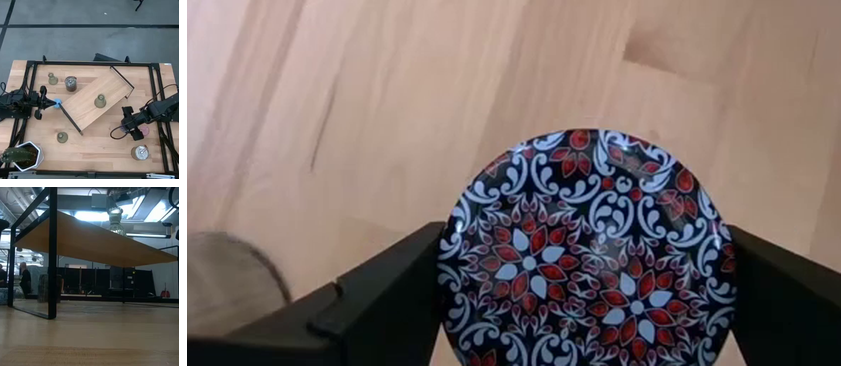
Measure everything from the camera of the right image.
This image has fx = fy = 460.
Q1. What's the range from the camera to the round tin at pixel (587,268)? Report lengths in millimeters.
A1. ~91 mm

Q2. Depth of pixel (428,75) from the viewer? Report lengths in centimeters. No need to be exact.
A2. ~20 cm

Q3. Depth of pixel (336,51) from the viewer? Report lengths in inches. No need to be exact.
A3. ~8 in

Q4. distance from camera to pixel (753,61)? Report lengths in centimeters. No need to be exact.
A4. ~18 cm

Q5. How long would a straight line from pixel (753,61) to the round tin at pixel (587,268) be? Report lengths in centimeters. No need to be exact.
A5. ~14 cm

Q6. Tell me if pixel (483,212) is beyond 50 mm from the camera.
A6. yes

